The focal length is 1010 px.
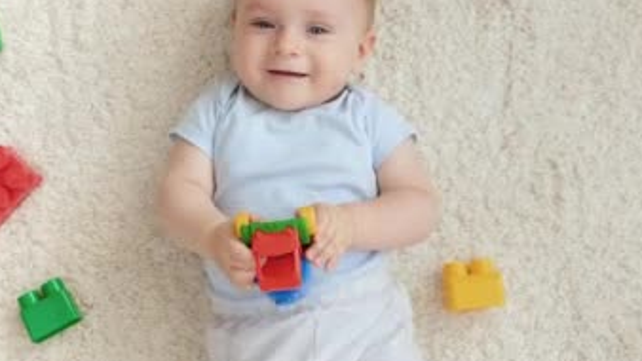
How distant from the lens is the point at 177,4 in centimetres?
133

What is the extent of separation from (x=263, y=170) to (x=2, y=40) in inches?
16.0

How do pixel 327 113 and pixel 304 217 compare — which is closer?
pixel 304 217

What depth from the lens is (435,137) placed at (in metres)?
1.32

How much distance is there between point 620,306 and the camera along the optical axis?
130cm

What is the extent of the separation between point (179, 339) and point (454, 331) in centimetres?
35

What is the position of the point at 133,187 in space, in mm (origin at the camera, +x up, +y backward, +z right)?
(-9, -1295, -242)

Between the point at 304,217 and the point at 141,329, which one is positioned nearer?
the point at 304,217

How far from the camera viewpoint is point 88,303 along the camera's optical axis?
4.20ft

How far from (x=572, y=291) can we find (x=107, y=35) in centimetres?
69

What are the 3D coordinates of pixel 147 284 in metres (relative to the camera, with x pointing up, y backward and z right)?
(-0.13, -1.28, -0.22)

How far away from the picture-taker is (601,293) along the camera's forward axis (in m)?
1.30

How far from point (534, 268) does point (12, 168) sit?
68cm

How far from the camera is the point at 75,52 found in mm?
1314

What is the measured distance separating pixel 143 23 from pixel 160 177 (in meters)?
0.21

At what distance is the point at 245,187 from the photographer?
1188 millimetres

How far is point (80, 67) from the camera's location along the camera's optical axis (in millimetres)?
1311

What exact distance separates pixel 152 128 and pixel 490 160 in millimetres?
443

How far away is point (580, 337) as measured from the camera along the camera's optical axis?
4.23 ft

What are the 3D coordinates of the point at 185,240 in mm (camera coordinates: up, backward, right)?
(-69, -1166, -158)
